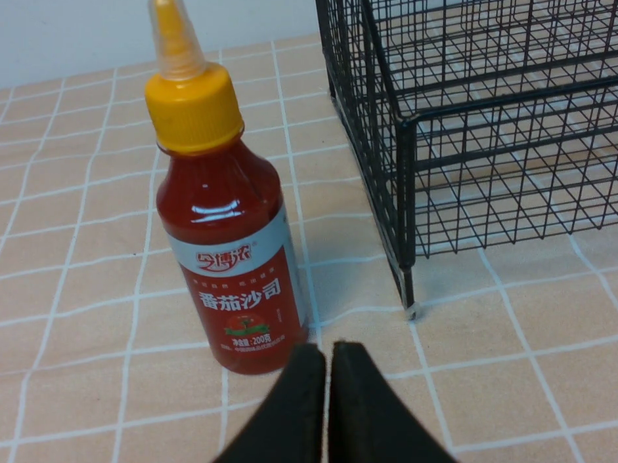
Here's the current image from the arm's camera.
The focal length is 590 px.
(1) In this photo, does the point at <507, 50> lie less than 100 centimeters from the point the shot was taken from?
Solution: yes
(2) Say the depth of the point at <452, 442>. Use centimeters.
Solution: approximately 24.6 centimeters
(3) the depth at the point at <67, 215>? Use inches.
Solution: approximately 15.6 inches
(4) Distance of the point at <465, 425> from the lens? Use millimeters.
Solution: approximately 251 millimeters
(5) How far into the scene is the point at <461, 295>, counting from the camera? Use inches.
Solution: approximately 12.0 inches
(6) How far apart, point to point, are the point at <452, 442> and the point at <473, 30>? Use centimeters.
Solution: approximately 37.6 centimeters
